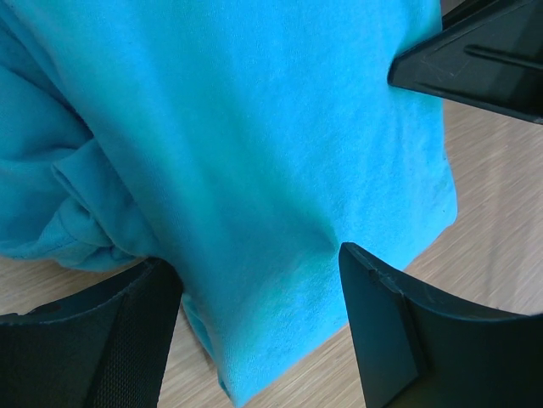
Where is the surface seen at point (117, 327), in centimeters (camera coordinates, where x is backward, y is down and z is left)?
(-8.0, 2.9, 3.7)

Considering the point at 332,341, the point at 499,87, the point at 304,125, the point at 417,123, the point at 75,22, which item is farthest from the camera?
the point at 332,341

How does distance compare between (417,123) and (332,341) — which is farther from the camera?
(332,341)

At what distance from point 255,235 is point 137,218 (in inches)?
1.88

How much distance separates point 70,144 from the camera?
0.109 m

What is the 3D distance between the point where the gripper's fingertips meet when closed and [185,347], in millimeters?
71

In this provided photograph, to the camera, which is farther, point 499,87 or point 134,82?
point 499,87

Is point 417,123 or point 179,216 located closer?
point 179,216

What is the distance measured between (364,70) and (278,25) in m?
0.053

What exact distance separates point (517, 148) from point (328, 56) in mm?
286

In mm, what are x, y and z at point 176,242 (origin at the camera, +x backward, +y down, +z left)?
(-121, 13, 35)

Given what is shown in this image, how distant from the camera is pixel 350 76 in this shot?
0.154 meters

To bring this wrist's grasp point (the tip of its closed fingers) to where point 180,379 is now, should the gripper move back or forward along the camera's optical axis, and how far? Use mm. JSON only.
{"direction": "forward", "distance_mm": 24}

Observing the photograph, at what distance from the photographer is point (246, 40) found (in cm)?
11.9

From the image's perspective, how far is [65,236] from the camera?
10.5 cm

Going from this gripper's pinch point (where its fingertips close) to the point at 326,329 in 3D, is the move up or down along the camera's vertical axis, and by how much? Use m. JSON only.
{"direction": "down", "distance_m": 0.046}

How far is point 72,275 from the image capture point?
12.9 centimetres

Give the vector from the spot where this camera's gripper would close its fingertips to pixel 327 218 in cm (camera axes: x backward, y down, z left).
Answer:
(-1.1, -1.2, -3.0)

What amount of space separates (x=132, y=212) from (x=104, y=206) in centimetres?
1.0

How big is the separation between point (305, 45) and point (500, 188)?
0.970ft

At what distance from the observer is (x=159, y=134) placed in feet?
0.353

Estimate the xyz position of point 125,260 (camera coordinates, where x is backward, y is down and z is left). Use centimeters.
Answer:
(-12.6, 2.1, 5.6)

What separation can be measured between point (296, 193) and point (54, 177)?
9.1cm

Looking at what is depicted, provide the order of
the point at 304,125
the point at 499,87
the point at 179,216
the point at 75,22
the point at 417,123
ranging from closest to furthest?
the point at 75,22
the point at 179,216
the point at 304,125
the point at 499,87
the point at 417,123

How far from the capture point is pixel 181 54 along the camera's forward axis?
0.357 ft

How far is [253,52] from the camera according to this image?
0.398ft

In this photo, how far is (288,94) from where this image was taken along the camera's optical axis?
135mm
